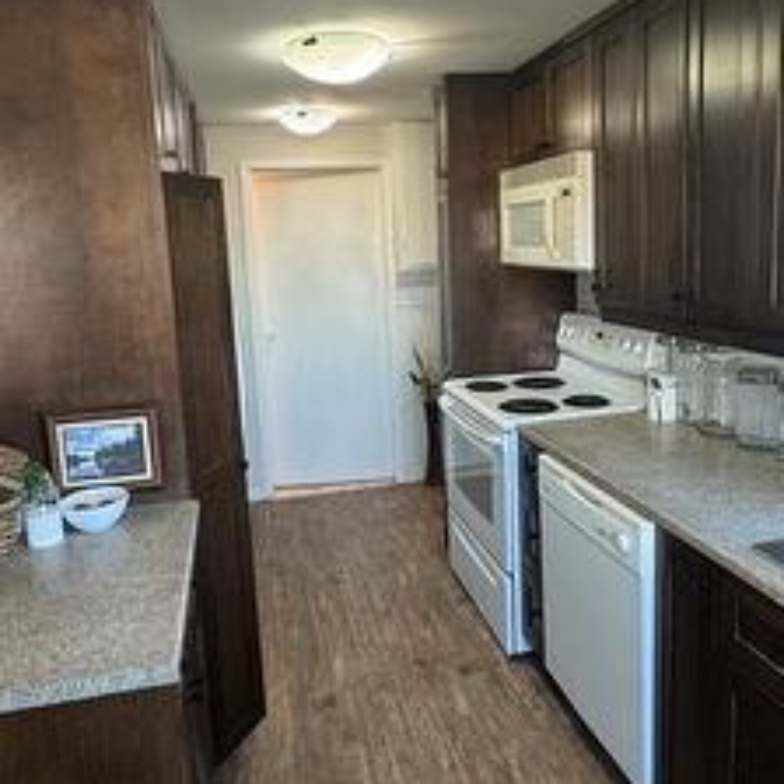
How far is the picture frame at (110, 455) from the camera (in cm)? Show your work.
Endpoints: (48, 451), (160, 451)
Real span ≈ 29.8 cm
Apparent span = 160 - 48 = 112 px
Focal length ≈ 760 px
Distance from the camera = focal length · real span / apparent span = 760 · 29.8 / 112 = 202.2 cm
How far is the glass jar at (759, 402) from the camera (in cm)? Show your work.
Endpoints: (758, 365), (756, 449)
Real span ≈ 26.1 cm
Apparent span = √((758 - 756)² + (449 - 365)²) = 84 px
Distance from the camera = focal length · real span / apparent span = 760 · 26.1 / 84 = 236.1 cm
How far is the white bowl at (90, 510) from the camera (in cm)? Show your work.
Endpoints: (60, 510), (130, 498)
Real span ≈ 18.0 cm
Apparent span = √((130 - 60)² + (510 - 498)²) = 71 px
Distance from the camera = focal length · real span / apparent span = 760 · 18.0 / 71 = 192.7 cm
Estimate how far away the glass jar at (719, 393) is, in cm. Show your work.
Endpoints: (719, 352), (716, 435)
Real span ≈ 28.1 cm
Apparent span = √((719 - 716)² + (435 - 352)²) = 83 px
Distance from the camera = focal length · real span / apparent span = 760 · 28.1 / 83 = 257.3 cm
